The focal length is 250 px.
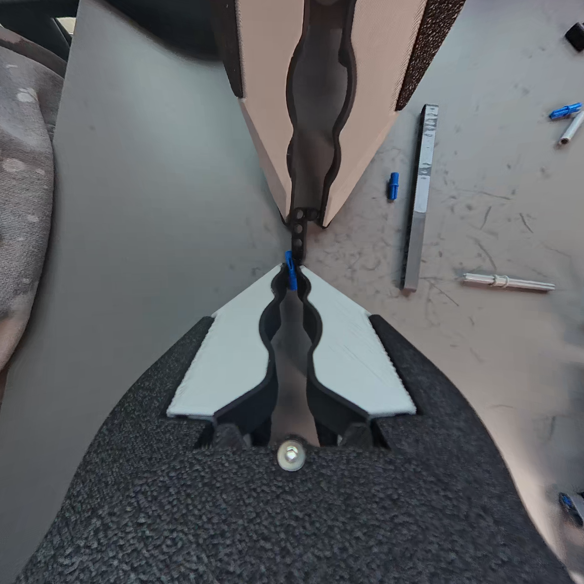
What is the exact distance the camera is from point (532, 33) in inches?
6.61

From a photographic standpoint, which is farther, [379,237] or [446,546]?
[379,237]

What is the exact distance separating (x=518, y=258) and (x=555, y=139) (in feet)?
0.274

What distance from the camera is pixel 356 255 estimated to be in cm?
15.6

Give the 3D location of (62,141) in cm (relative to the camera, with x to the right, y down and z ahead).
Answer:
(-14.5, -9.5, 16.2)

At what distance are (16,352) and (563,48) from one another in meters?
0.396

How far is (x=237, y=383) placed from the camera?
2.78 inches

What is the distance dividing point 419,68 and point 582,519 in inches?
9.24

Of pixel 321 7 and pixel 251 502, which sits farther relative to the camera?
pixel 321 7

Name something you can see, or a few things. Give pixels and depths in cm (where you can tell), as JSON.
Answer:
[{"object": "small blue pin", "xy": [291, 271]}, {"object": "long grey beam", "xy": [419, 200], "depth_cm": 15.2}, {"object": "loose blue pin", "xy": [393, 185], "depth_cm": 15.4}, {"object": "grey axle", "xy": [507, 282], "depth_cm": 14.8}]

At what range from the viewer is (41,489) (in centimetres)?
14.4

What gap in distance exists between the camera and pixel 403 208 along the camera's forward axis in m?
0.159

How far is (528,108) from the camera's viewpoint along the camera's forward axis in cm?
16.4

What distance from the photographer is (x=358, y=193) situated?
6.28 inches

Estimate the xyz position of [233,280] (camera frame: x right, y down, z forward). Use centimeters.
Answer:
(-3.6, -0.7, 15.5)

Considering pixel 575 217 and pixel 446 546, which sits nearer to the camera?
pixel 446 546

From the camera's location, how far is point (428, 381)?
0.071m

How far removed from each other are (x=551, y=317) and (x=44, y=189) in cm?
31.2
